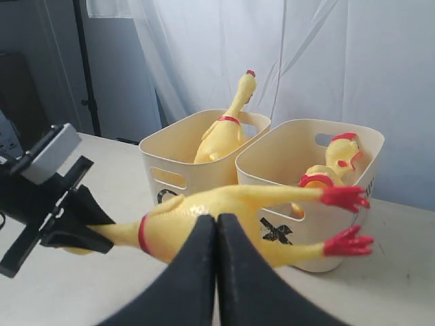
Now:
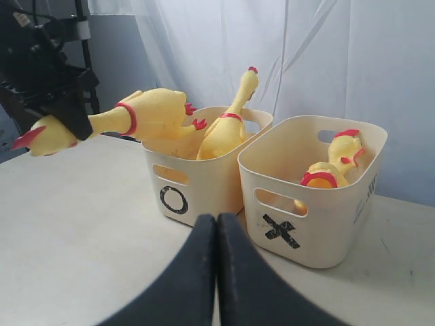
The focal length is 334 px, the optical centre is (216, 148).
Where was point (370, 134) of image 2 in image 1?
[367, 138]
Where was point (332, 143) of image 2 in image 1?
[329, 146]
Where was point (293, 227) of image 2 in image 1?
[290, 231]
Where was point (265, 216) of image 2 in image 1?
[262, 219]
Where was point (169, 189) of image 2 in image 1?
[166, 192]
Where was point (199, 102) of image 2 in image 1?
[197, 105]
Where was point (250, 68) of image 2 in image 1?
[248, 72]
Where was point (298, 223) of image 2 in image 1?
[295, 227]
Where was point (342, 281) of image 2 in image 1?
[339, 285]
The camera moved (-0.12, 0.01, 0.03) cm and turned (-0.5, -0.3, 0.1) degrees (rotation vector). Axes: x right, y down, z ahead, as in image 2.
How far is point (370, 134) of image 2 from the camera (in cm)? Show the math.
Same point in image 1: (367, 138)
Lens distortion: small
With the camera's turn undone = (367, 138) rotated by (0.5, 0.3, -0.1) degrees = (369, 135)
Parallax in x = 369 - 370 = -1 px, too small to triangulate
Estimated depth ≈ 57.0 cm
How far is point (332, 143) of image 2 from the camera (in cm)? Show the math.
Same point in image 1: (329, 146)
Lens distortion: small
With the camera's turn undone = (329, 146) rotated by (0.5, 0.3, -0.1) degrees = (331, 143)
Parallax in x = 331 - 332 = -1 px, too small to triangulate
Estimated depth ≈ 59.2 cm
